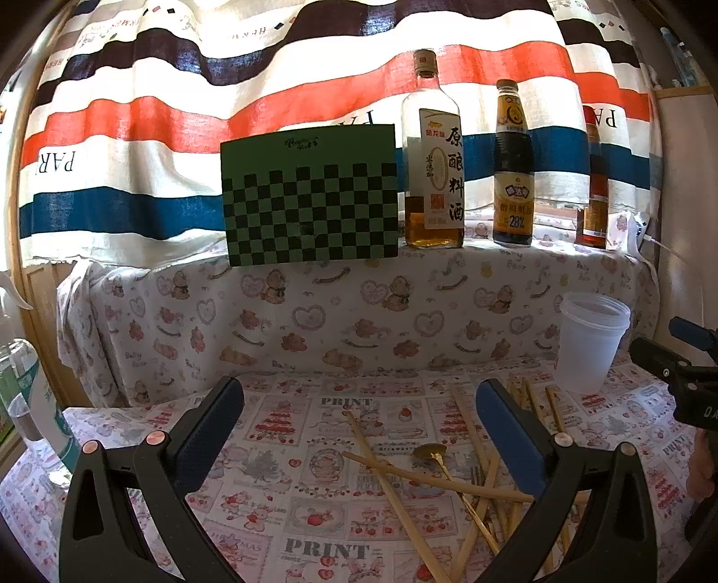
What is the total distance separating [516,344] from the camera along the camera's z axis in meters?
0.324

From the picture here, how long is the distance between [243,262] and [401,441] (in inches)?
9.13

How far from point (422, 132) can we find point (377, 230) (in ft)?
0.410

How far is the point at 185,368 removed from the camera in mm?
323

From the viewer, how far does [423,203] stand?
28.1 centimetres

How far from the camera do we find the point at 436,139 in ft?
0.841

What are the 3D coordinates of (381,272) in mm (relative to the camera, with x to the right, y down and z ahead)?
(26, -29, 288)

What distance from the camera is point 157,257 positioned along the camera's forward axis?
0.293 meters

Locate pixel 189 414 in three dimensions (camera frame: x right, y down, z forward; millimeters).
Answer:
(-57, 39, 75)

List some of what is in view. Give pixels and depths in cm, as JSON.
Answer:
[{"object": "striped curtain", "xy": [180, 112], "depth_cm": 25.0}, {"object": "desk", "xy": [278, 471], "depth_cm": 18.6}, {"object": "small gold spoon", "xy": [430, 451], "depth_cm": 20.2}, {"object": "green checkered box", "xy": [310, 197], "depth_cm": 24.4}]

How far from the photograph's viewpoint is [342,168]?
0.769 ft

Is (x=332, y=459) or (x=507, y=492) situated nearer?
(x=507, y=492)

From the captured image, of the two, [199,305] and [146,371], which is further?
[146,371]

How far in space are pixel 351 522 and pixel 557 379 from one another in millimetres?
286

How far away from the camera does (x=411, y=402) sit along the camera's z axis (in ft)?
0.891

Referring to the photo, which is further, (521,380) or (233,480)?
(521,380)

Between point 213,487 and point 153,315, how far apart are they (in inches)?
9.98

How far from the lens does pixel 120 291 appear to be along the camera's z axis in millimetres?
291
